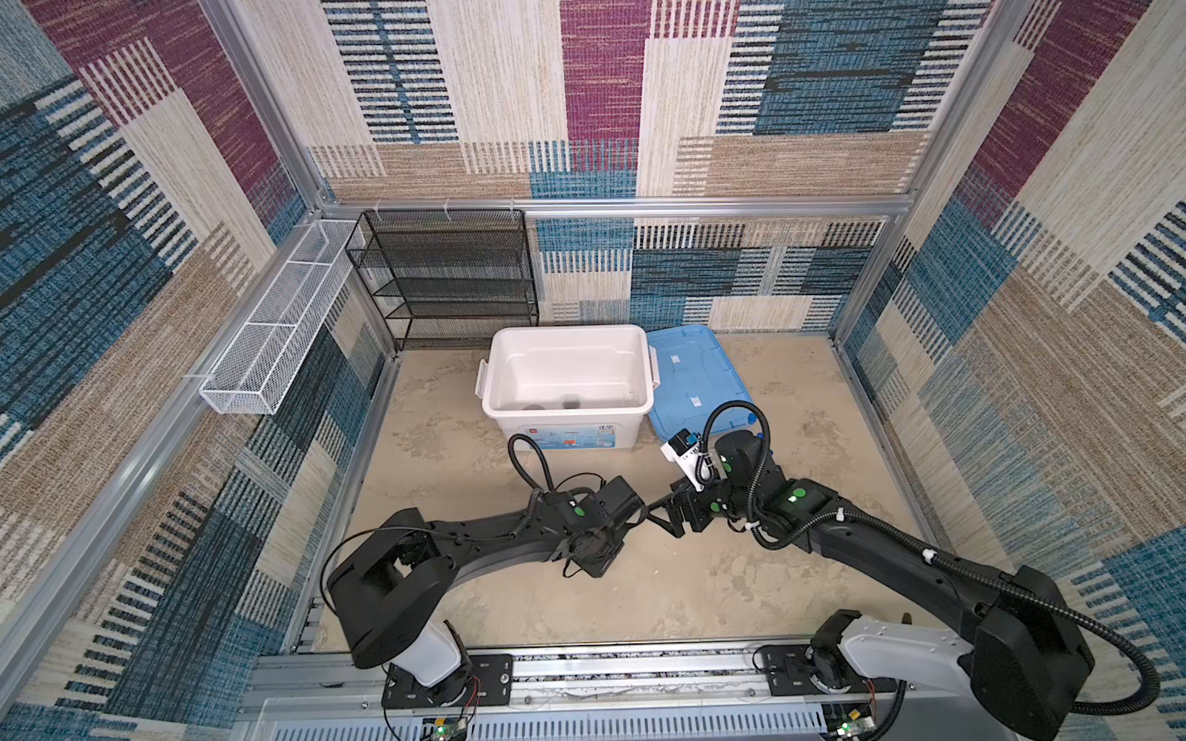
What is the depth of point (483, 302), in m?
1.172
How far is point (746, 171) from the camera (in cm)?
94.5
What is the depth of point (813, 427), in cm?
105.9
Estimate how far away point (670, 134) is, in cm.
88.2
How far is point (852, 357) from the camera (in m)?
1.236
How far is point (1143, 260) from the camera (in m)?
0.570
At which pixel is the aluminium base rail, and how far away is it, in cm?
(784, 693), 72.6 cm
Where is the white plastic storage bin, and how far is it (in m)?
(553, 386), 1.120 m
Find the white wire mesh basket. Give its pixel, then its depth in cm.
(257, 370), 71.7 cm
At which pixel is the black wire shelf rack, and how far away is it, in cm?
(435, 278), 112.2 cm
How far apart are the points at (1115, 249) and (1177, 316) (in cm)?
11.4
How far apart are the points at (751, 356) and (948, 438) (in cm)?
44.9
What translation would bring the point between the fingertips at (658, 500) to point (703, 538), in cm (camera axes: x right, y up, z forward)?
5.7, -3.5, -9.1
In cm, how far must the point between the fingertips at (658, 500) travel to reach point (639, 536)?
15.1
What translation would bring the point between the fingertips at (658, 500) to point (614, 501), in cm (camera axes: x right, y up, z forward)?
-7.9, 3.1, -13.4
